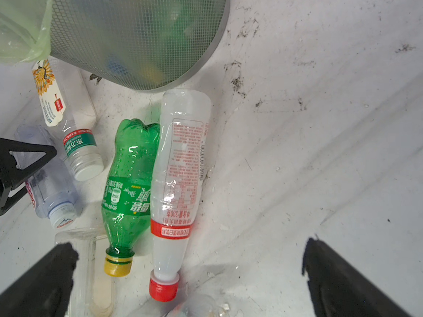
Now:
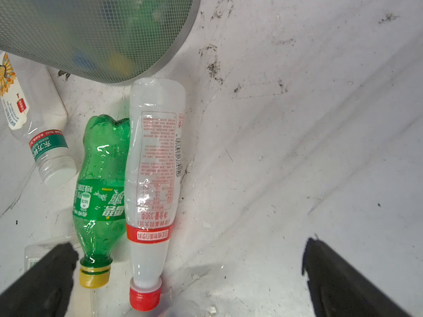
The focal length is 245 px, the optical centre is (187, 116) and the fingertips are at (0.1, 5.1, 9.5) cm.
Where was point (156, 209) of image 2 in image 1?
[180, 208]
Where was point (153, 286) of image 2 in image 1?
[172, 280]
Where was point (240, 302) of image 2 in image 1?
[252, 301]
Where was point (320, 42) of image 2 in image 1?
[339, 66]
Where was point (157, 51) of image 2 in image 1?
[186, 64]
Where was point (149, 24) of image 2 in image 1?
[180, 40]
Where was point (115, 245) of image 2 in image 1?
[137, 240]
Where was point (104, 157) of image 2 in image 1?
[134, 157]
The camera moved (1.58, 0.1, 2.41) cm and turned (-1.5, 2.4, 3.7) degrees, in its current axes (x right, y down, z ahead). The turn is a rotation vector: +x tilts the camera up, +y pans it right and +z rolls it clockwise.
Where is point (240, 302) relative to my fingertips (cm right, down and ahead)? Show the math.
In image 1: (252, 301)
Lens distortion: small
With the camera's turn undone = (252, 301) rotated by (1.5, -2.4, -3.7) degrees = (251, 285)
Parallax in y = 285 − 302 = -17 px
Pixels from centre = 285 − 116 = 169 px
Depth = (focal length × move down − pixels from centre × move ahead) / parallax = (245 × 0.1 − 169 × 2.41) / (-17) = (24.5 − 407.29) / (-17) = -382.79 / (-17) = 22.5 cm
Right of the camera ≈ 4.9 cm
Down from the camera ≈ 15.9 cm
From the fingertips = (right, down, depth) − fingertips = (4.9, 15.9, 22.5) − (0.1, 5.1, 9.5) = (4.8, 10.8, 13.0) cm
Would the fingertips close on that exact spot? no
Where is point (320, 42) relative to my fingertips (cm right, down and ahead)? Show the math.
In image 1: (339, 66)
Lens distortion: small
With the camera's turn undone = (339, 66) rotated by (1.5, -2.4, -3.7) degrees = (322, 51)
Parallax in y = 51 − 42 = 9 px, too small to triangulate
Depth ≈ 22.8 cm
Right of the camera ≈ 12.4 cm
Down from the camera ≈ -6.4 cm
From the fingertips = (right, down, depth) − fingertips = (12.4, -6.4, 22.8) − (0.1, 5.1, 9.5) = (12.3, -11.5, 13.3) cm
Would the fingertips close on that exact spot? no
